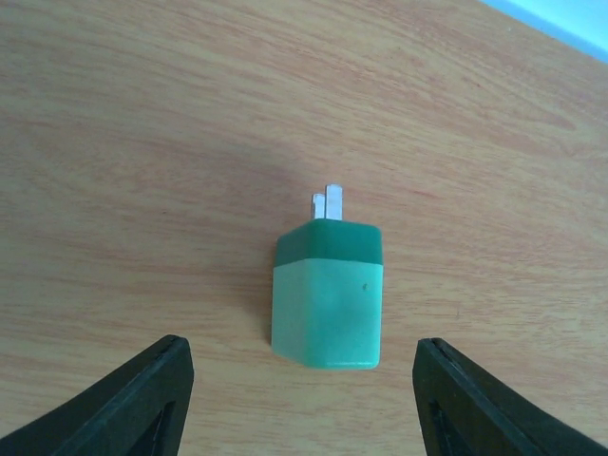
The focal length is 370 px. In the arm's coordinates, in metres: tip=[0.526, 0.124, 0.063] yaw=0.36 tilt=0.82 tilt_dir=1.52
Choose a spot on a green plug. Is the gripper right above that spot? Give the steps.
Green plug: pixel (329, 295)
Spot straight below the gripper: (254, 348)
Error right in the picture: about 0.011 m
Error up in the picture: about 0.017 m
Picture right, in the arm's axes = (cos(yaw), sin(yaw)) = (cos(0.36), sin(0.36)) = (0.936, 0.352)
Picture up, in the arm's axes = (-sin(yaw), cos(yaw)) = (-0.352, 0.936)
Move = error right * picture right + error up * picture up = 0.011 * (0.936, 0.352) + 0.017 * (-0.352, 0.936) = (0.004, 0.020) m
New position = tip + move = (0.526, 0.124) + (0.004, 0.020) = (0.530, 0.144) m
Distance to move = sqrt(0.004^2 + 0.020^2) = 0.02040 m
Lined up (within 0.02 m)? 0.02040 >= 0.02, so no
